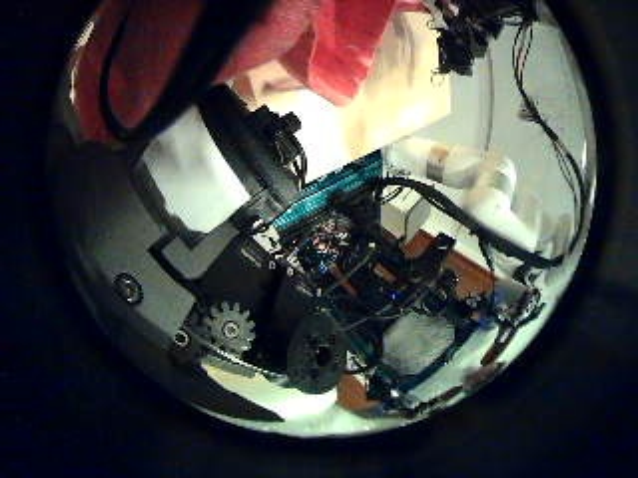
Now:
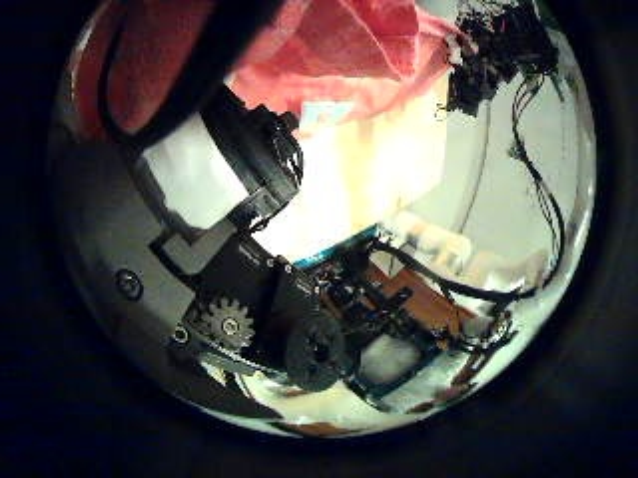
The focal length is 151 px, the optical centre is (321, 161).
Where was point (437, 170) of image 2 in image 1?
[444, 96]
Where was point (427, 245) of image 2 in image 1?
[456, 175]
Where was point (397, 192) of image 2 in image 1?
[401, 106]
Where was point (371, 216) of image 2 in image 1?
[370, 134]
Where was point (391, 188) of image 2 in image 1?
[391, 96]
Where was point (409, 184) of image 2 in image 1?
[414, 99]
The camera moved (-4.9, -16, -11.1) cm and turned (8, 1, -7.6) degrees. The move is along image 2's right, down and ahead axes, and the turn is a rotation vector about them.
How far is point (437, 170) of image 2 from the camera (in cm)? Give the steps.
Match in image 1: (444, 96)
Lens distortion: too large to triangulate
Depth by eye ≈ 57.8 cm
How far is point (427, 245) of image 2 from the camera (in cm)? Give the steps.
Match in image 1: (456, 175)
Lens distortion: too large to triangulate
Depth by eye ≈ 34.7 cm
